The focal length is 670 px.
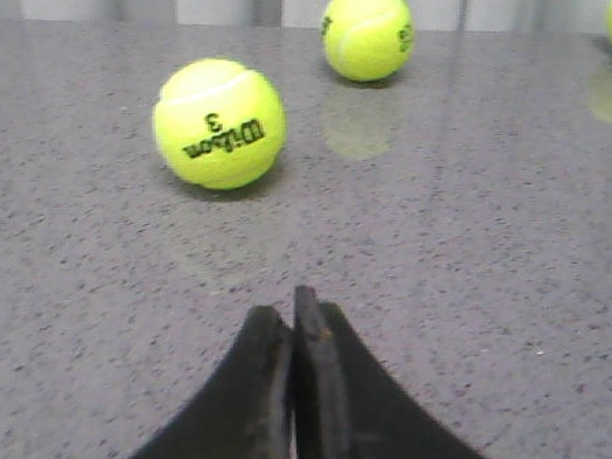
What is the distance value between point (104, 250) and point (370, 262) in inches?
4.87

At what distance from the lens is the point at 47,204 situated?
1.116ft

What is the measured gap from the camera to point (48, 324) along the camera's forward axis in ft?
0.880

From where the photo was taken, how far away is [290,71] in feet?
1.666

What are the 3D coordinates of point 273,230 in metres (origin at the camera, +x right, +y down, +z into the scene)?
(-0.016, 0.000, 0.330)

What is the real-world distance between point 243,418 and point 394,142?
13.66 inches

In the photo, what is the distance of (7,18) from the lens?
58.9 cm

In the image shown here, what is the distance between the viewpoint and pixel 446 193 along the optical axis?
1.204 feet

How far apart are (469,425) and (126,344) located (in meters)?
0.130

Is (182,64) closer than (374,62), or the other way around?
(374,62)

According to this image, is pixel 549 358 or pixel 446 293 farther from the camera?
pixel 446 293

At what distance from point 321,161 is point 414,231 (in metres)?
0.083

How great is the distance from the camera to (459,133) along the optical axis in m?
0.429

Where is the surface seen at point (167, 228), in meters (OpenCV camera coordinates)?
(-0.068, 0.000, 0.327)

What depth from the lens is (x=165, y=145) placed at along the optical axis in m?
0.332

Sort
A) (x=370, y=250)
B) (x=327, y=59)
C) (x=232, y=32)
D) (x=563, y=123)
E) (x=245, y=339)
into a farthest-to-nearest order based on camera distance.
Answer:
1. (x=232, y=32)
2. (x=327, y=59)
3. (x=563, y=123)
4. (x=370, y=250)
5. (x=245, y=339)

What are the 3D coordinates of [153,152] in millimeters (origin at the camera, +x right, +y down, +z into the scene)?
(-90, -46, 392)

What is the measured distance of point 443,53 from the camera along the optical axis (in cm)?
55.2

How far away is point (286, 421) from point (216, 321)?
0.182m

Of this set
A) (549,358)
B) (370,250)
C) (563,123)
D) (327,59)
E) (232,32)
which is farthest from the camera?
(232,32)

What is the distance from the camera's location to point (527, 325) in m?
0.281

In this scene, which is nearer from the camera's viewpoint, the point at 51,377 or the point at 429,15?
the point at 51,377

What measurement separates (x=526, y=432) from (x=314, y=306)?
149mm
